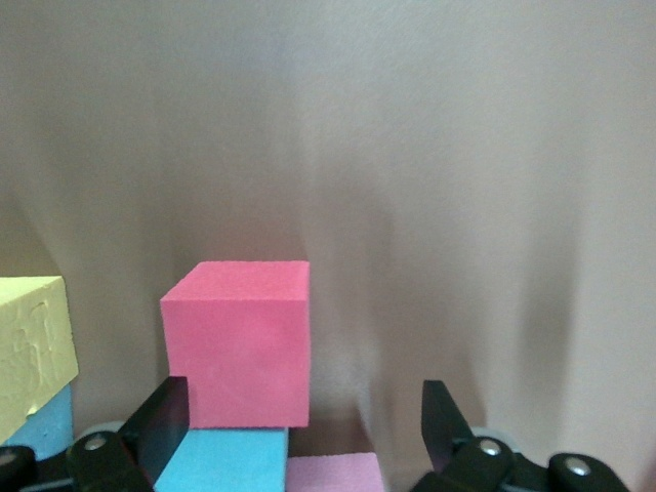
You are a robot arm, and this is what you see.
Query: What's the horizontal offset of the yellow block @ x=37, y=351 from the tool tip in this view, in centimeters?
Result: 13.3 cm to the left.
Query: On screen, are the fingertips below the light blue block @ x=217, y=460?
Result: No.
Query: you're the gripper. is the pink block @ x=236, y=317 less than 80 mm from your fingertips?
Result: Yes.
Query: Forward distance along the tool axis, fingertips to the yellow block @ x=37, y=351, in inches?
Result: About 1.1 in.
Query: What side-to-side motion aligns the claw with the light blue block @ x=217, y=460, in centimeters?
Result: 3.9 cm to the left.
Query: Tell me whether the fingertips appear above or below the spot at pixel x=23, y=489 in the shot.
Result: Above.
